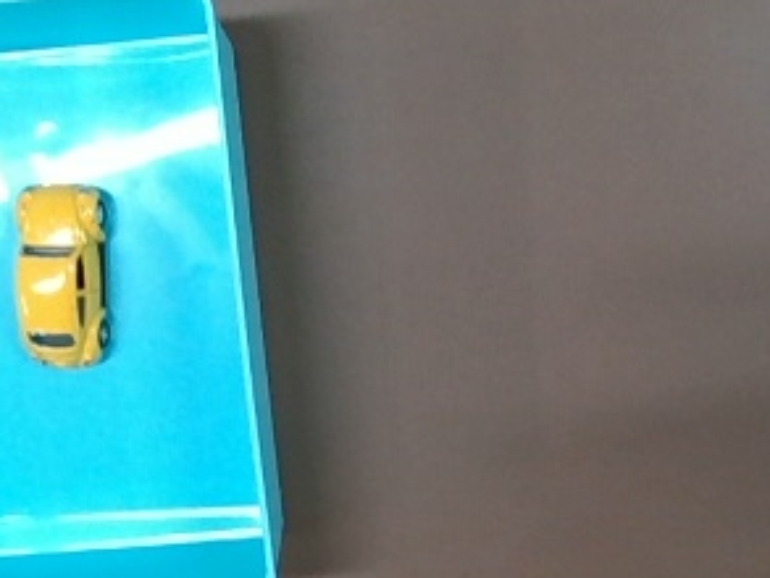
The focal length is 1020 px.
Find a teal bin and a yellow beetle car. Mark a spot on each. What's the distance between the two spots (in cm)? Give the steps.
Teal bin: at (253, 327), depth: about 54.9 cm
Yellow beetle car: at (56, 274), depth: about 56.7 cm
Difference across the image: about 11.8 cm
Depth difference = 56.7 - 54.9 = 1.8 cm
Straight-line distance = sqrt(difference across the image^2 + depth difference^2) = sqrt(11.8^2 + 1.8^2) = 11.9 cm
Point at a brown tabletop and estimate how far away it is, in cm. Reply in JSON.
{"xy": [760, 285], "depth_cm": 60.7}
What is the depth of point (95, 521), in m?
0.63
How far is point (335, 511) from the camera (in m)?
0.63
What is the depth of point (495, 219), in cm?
59.8
